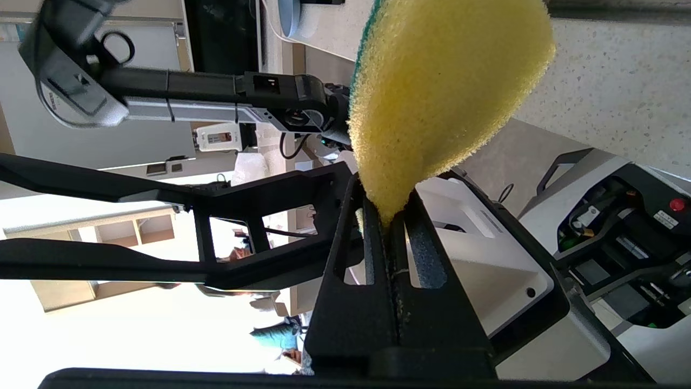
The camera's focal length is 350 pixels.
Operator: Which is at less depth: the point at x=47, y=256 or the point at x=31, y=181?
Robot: point at x=47, y=256
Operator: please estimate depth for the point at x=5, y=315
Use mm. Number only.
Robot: 2897
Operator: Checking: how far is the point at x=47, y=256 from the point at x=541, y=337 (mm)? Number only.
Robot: 442
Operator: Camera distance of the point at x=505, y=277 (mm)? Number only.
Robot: 371
